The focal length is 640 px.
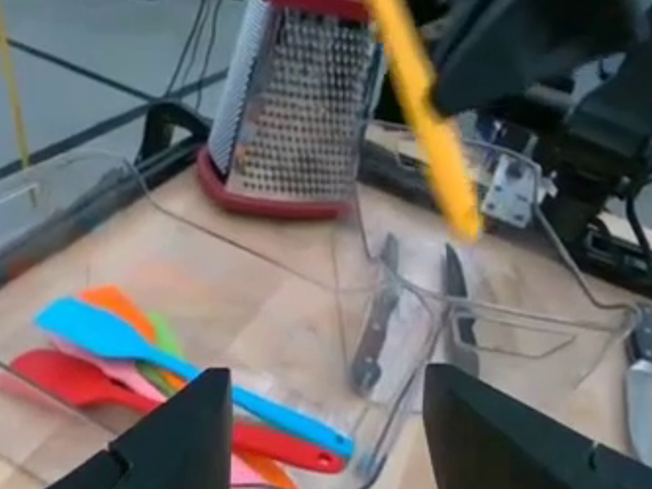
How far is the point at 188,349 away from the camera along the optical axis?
0.428 metres

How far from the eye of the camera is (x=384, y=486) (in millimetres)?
377

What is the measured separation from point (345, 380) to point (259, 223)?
195mm

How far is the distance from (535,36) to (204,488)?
0.711ft

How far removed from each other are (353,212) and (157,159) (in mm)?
198

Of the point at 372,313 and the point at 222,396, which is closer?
the point at 222,396

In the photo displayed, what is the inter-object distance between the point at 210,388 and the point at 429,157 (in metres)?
0.168

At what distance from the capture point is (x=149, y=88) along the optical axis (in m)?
3.059

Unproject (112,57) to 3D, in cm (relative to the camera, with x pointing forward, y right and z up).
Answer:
(328.8, -112.7, 98.4)

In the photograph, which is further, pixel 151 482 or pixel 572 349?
pixel 572 349

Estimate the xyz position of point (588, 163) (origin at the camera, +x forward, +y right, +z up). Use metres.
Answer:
(0.632, 0.247, 0.076)

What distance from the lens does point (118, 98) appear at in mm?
2901

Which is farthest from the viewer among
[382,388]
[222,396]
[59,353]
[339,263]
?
[339,263]

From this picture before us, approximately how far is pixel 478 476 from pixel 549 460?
0.62 inches

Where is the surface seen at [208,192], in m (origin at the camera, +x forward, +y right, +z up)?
(0.596, -0.112, 0.049)

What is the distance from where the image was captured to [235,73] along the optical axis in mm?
561

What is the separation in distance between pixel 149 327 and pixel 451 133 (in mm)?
259

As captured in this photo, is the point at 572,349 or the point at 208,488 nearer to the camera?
the point at 208,488

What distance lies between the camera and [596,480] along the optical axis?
0.067 metres

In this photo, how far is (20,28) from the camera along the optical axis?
10.889 ft

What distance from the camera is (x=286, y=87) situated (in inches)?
21.41

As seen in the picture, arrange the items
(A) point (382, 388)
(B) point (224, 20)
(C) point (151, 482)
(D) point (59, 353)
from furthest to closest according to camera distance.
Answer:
(B) point (224, 20) → (A) point (382, 388) → (D) point (59, 353) → (C) point (151, 482)

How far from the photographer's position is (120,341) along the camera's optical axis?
38.1cm
